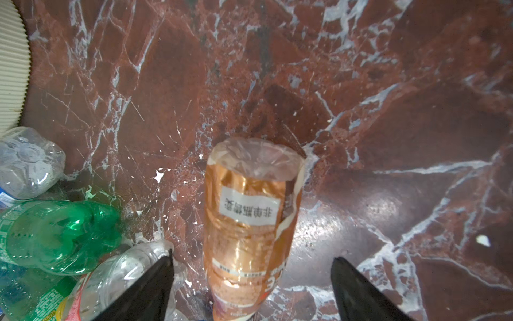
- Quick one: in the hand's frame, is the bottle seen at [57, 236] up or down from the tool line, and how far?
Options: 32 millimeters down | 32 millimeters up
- 32 millimeters down
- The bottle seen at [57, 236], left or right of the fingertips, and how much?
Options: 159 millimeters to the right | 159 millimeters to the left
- 159 millimeters to the left
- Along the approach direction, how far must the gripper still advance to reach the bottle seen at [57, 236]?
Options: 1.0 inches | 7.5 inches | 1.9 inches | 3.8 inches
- 1.9 inches
